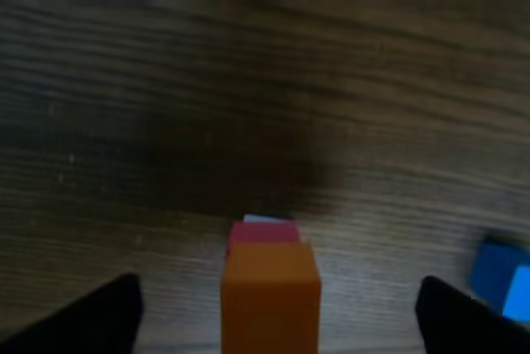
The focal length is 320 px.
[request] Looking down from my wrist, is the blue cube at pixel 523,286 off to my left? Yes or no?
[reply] no
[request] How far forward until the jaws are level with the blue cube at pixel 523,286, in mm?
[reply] Only counting the approach direction, the blue cube at pixel 523,286 is forward of the fingertip plane by 40 millimetres.
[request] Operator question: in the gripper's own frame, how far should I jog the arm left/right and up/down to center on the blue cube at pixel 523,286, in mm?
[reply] To center the blue cube at pixel 523,286 on the tool axis, the gripper moves 108 millimetres right and 31 millimetres down.
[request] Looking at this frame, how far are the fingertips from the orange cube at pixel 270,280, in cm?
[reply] From the end effector fingertips to the orange cube at pixel 270,280 it is 1.9 centimetres.
